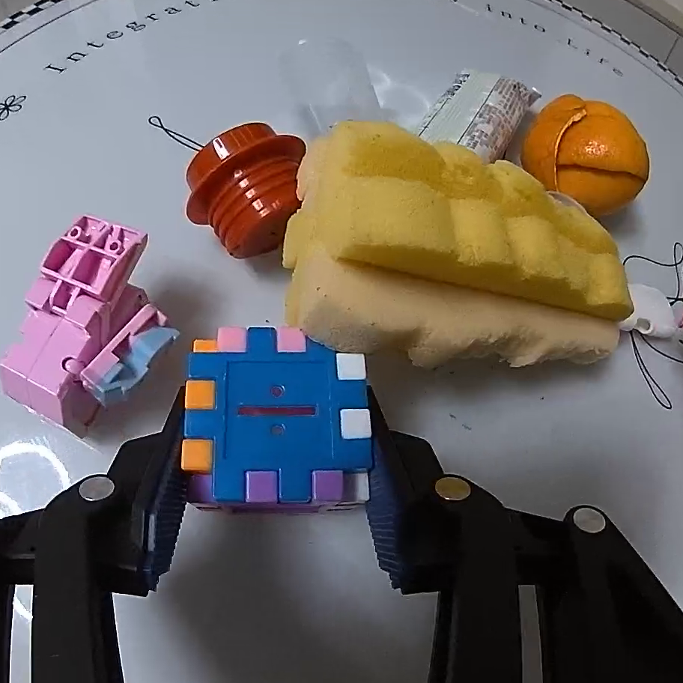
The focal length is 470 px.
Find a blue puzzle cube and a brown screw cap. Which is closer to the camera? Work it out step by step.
Blue puzzle cube: pixel (279, 413), depth ~ 9.3 cm
Brown screw cap: pixel (249, 185), depth ~ 13.7 cm
Compare the depths: 9.3 < 13.7
Closer: blue puzzle cube
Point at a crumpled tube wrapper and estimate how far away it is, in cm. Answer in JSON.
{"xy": [481, 110], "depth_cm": 17.0}
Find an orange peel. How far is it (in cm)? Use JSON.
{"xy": [586, 162], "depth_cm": 14.6}
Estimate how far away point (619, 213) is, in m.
0.185
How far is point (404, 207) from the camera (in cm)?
9.0
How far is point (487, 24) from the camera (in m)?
0.282
